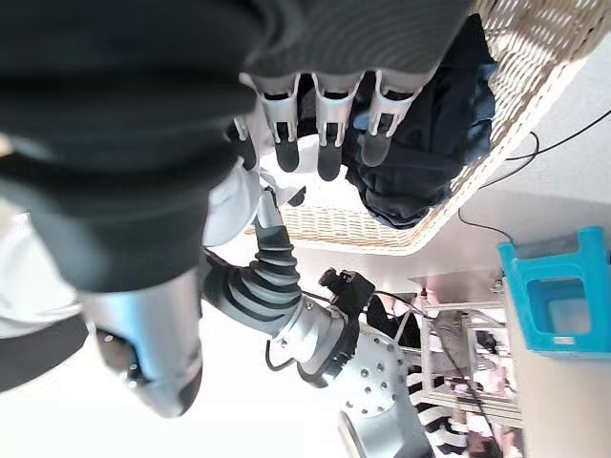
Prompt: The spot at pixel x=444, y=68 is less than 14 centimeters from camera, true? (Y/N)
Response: N

